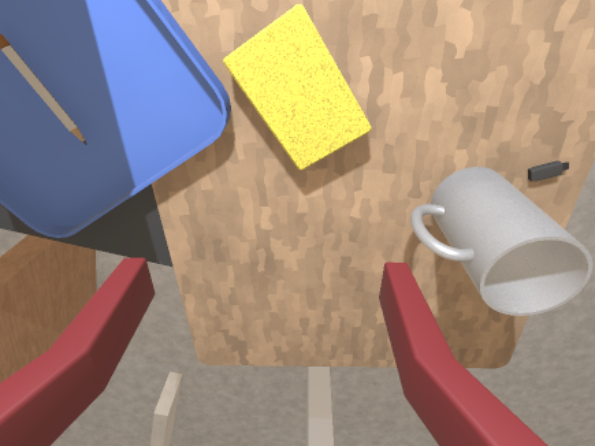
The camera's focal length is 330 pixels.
range to the mug from gripper tips: 22 cm
the tray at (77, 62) or the sponge closer to end-of-arm tool: The sponge
the plug side relative to gripper (left/right): Right
sideways and up-down end effector shift to the pencil: Left by 22 cm; up by 1 cm
